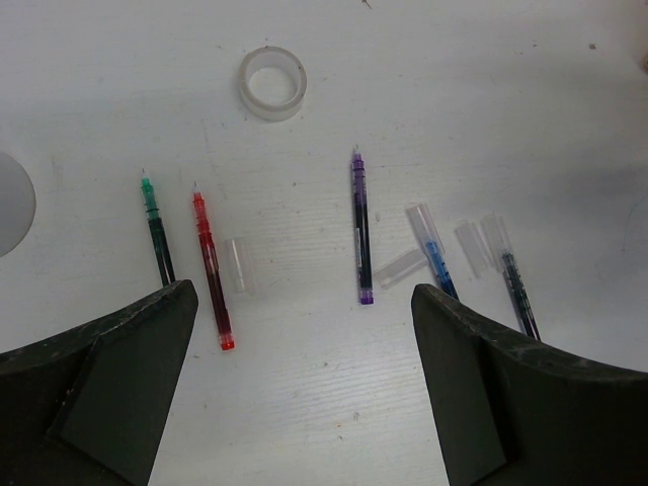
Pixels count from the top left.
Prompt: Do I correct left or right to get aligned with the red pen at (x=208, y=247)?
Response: Left, that's it.

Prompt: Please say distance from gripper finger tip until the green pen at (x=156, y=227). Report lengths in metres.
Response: I estimate 0.175 m.

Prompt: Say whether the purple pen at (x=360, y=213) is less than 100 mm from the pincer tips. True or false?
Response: false

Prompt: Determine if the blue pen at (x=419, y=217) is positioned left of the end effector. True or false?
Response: false

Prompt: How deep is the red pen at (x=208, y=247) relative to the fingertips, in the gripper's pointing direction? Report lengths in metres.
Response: 0.099 m more.

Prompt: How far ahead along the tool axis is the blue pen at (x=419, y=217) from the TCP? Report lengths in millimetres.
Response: Estimated 137 mm.

